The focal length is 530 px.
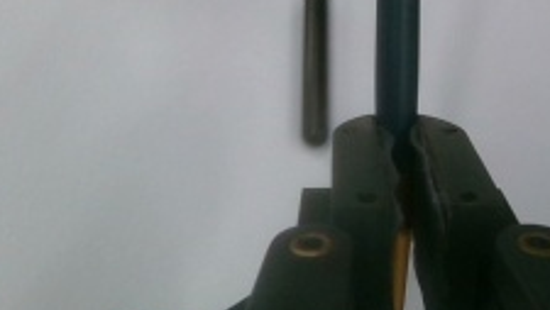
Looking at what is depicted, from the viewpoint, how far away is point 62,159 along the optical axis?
22.8cm

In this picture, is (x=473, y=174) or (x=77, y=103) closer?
(x=473, y=174)

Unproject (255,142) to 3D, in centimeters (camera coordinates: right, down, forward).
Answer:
(-0.8, -0.5, 23.0)

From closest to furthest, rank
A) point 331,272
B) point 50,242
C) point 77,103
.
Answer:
point 331,272
point 50,242
point 77,103

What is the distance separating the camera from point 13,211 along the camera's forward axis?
0.221 m

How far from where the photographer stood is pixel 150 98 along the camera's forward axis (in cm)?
23.7

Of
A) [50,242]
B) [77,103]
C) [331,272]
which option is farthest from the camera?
[77,103]

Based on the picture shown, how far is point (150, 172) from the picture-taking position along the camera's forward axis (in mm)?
226

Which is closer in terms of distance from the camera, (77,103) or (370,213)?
(370,213)

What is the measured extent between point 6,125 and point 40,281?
0.067 m

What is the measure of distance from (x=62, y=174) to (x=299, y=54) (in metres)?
0.112

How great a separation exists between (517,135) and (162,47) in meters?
0.166

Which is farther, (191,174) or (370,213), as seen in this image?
(191,174)

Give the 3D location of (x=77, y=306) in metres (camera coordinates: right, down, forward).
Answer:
(-0.072, 0.055, 0.209)

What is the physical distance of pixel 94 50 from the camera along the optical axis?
24.6cm

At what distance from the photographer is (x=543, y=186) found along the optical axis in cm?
22.2

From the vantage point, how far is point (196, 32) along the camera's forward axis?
0.249 metres

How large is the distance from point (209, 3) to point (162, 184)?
3.54 inches

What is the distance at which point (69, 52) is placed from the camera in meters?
0.245

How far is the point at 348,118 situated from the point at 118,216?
4.04 inches

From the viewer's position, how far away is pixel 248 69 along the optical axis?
0.242 metres

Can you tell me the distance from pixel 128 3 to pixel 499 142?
7.20 inches

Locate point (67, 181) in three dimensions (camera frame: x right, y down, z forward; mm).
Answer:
(-82, 10, 225)
